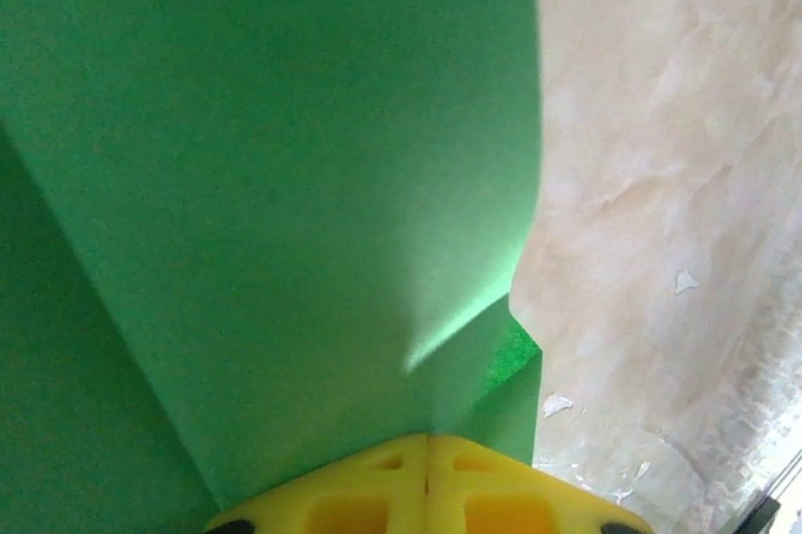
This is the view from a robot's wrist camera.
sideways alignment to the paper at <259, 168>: 1.7 centimetres to the left.
